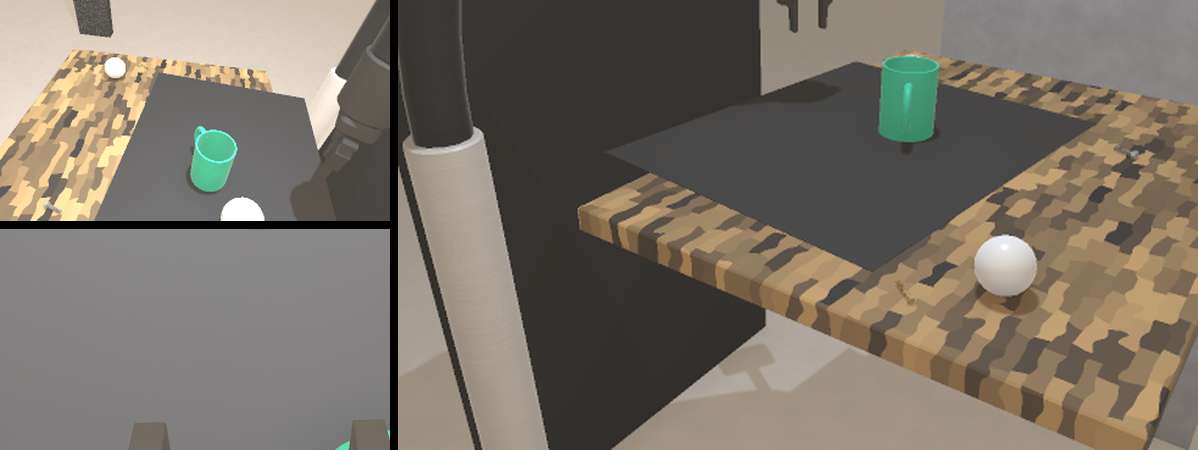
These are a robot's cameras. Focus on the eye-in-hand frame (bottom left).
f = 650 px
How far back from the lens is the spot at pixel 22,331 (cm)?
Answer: About 25.5 cm from the camera.
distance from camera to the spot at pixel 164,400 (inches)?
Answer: Roughly 11.0 in from the viewpoint.
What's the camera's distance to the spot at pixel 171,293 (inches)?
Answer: Estimated at 9.3 in.
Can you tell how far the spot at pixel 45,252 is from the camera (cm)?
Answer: About 22.7 cm from the camera.
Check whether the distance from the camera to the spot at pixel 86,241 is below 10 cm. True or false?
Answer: False.
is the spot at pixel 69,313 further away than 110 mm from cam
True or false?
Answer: True.
